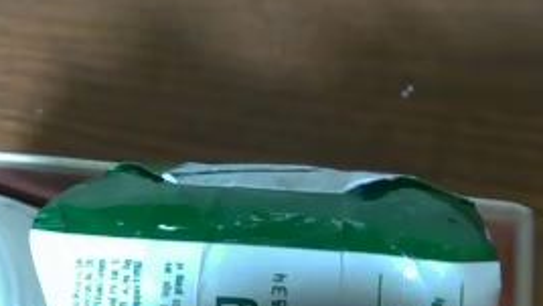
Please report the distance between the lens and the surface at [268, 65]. The depth is 235 millimeters.
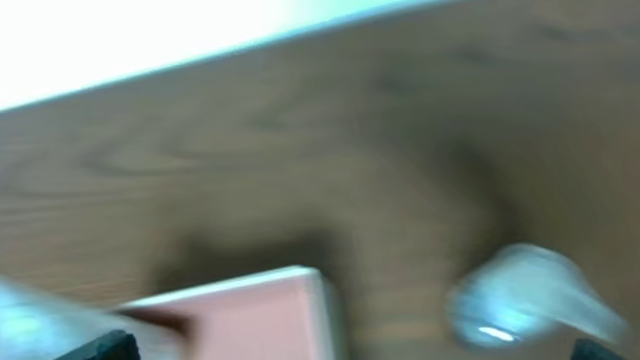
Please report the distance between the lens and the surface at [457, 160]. The depth is 431 millimeters.
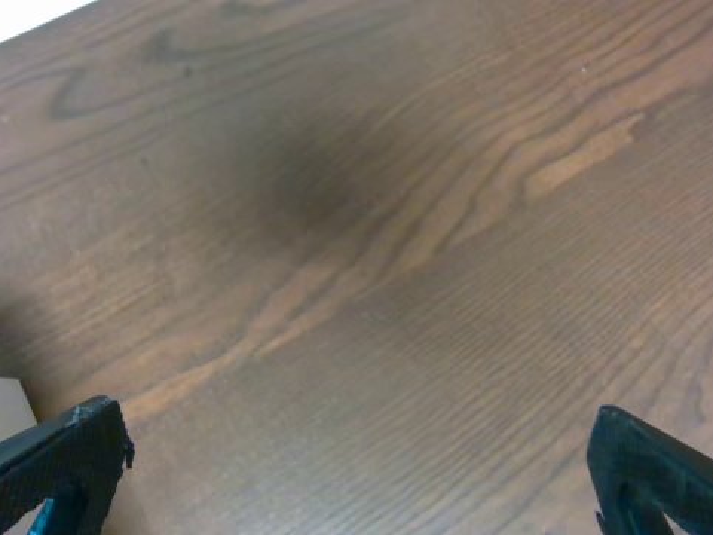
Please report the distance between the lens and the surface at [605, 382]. The depth is 316 millimeters.
